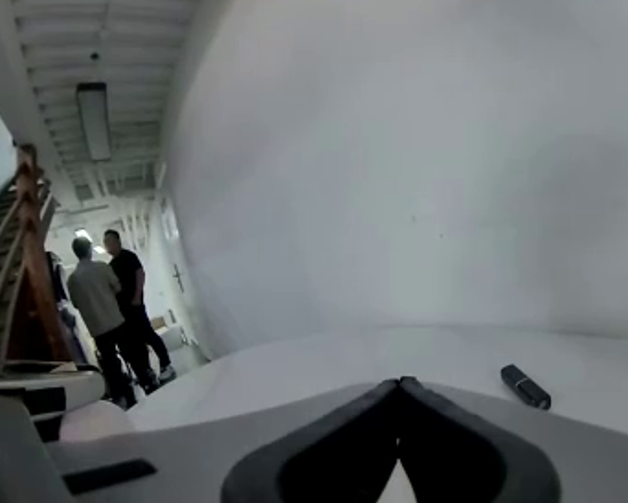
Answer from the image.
Find the depth of the spot at pixel (191, 276). (in m) Number only.

2.56

Is the gap between the camera and the spot at pixel (235, 177) smaller than 0.61m?

Nope

Along the viewing direction, how far away is the spot at pixel (237, 248)? (in m) Number only.

1.30

Need to know how much deeper the spot at pixel (241, 257) is than the spot at pixel (614, 22). (in m) Number only.

1.15

Tell me the distance between the spot at pixel (430, 30) and the spot at pixel (226, 325). (in m) Number only.

1.94

How far would I have to move to get from the spot at pixel (241, 257) to the spot at pixel (235, 177) in a straight line? (in m) Number only.

0.36

Going by depth from the camera, is the spot at pixel (226, 325) the nearer one relative to the spot at pixel (430, 30)?

Nope

